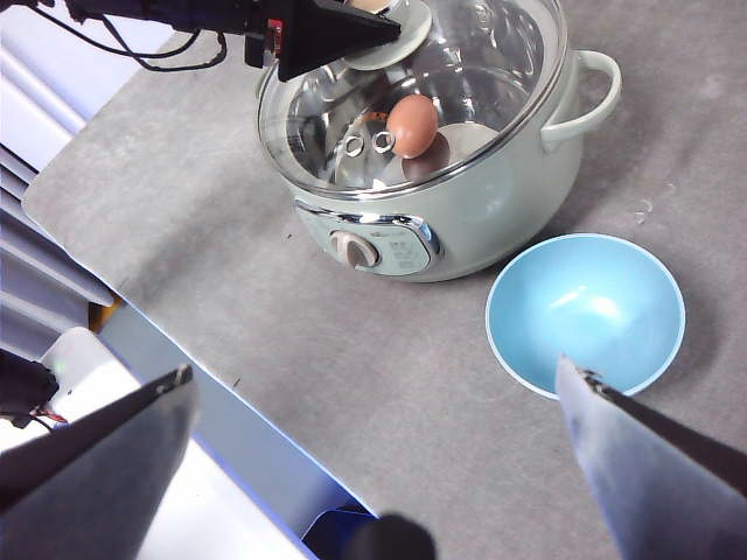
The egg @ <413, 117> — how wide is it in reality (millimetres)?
42 millimeters
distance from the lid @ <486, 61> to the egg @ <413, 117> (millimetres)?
82 millimeters
